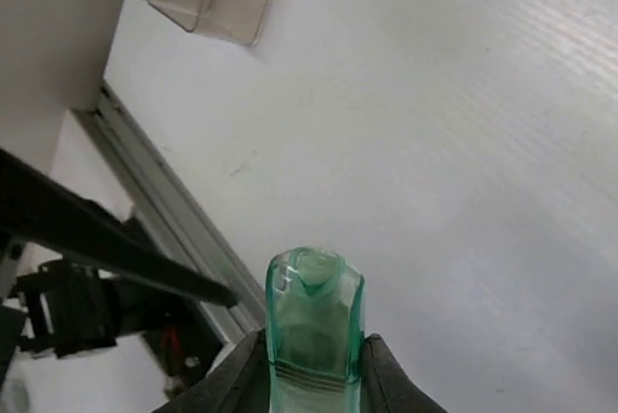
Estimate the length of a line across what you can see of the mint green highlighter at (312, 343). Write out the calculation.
True size ≈ 2.3 cm
Edges: (267, 343), (361, 343)
Size in the image = 361 - 267 = 94 px
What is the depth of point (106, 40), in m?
0.668
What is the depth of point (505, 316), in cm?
34.3
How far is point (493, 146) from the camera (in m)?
0.337
